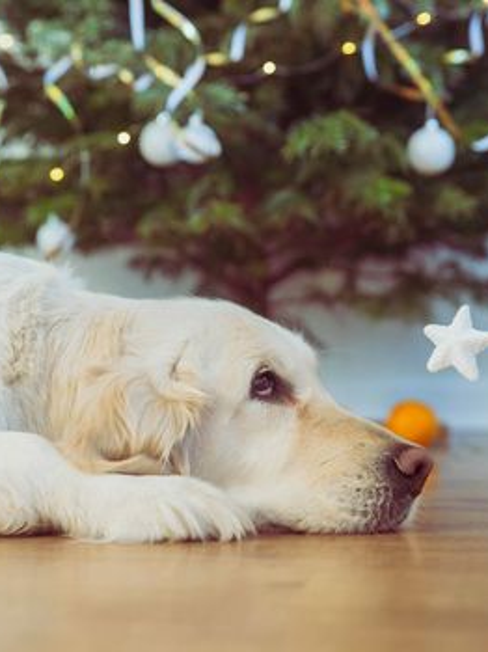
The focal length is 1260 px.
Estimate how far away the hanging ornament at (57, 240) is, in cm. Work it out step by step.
Endpoints: (55, 213), (55, 261)
Real span ≈ 15.9 cm
Apparent span = 261 - 213 = 48 px
Depth = focal length * real span / apparent span = 1260 * 15.9 / 48 = 417.4 cm
